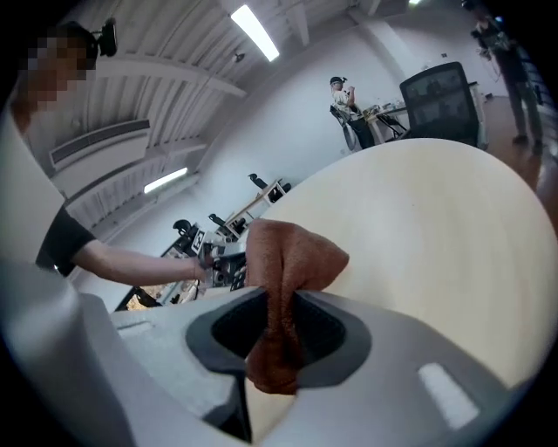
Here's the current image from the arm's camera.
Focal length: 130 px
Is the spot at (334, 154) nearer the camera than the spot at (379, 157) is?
Nope

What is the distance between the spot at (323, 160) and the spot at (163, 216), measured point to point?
The segment joining the spot at (323, 160) and the spot at (163, 216) has a length of 4.71 m.

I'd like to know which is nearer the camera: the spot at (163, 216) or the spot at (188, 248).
Between the spot at (163, 216) and the spot at (188, 248), the one that comes first in depth is the spot at (188, 248).

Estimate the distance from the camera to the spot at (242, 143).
The spot at (242, 143) sits 3.06 m from the camera.

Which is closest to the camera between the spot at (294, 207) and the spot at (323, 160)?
Between the spot at (294, 207) and the spot at (323, 160), the one closer to the camera is the spot at (294, 207).

